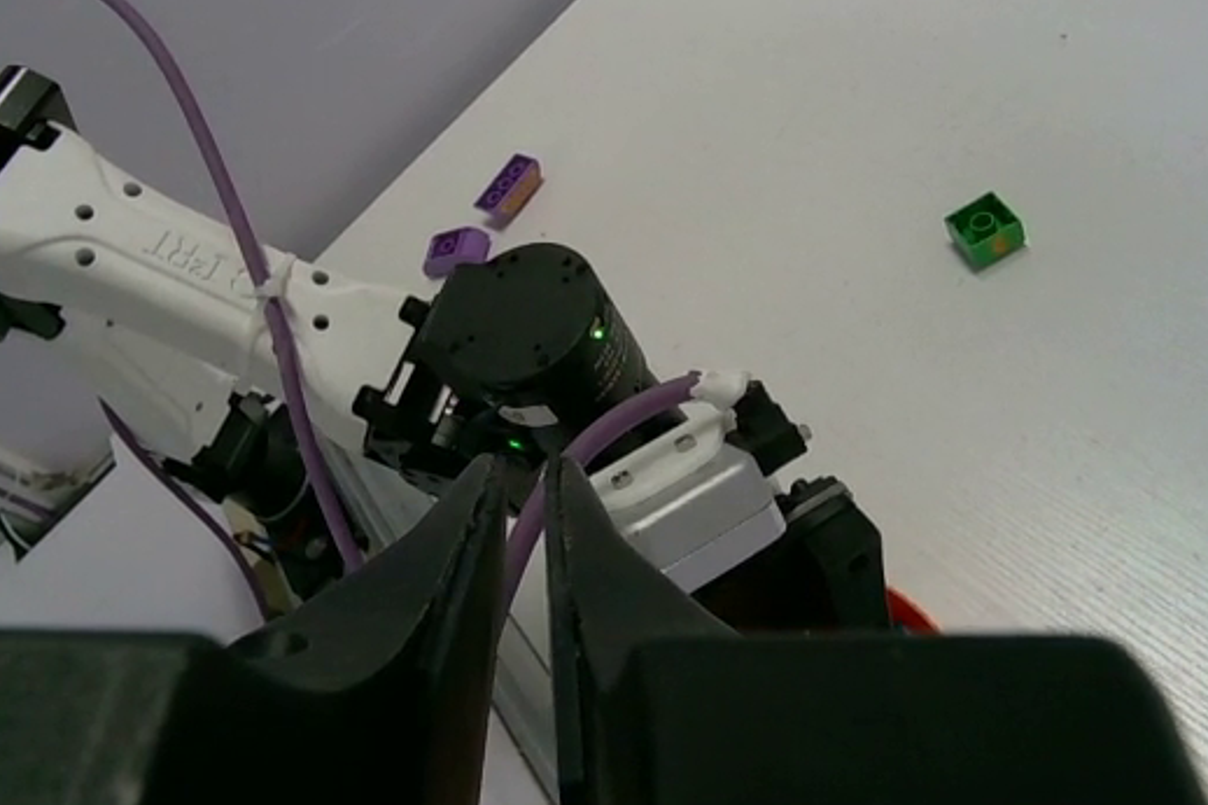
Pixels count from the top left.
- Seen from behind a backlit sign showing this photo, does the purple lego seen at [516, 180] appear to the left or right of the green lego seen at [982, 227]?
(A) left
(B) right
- (B)
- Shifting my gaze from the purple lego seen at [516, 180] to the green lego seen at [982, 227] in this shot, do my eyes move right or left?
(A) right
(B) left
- (A)
